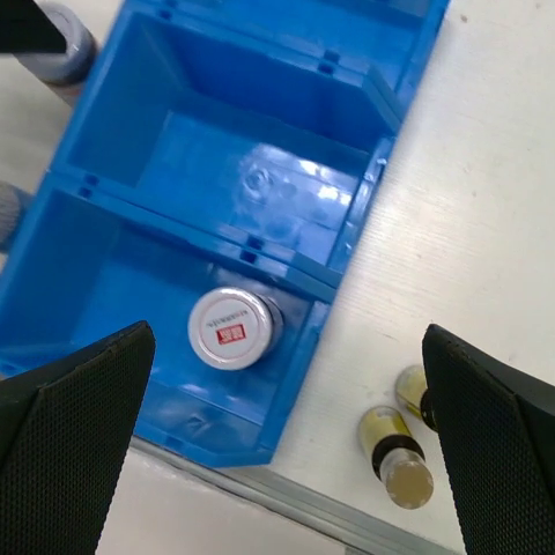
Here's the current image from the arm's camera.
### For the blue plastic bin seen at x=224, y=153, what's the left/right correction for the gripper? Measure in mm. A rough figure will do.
left: 75

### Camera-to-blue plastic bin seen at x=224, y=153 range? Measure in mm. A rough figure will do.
446

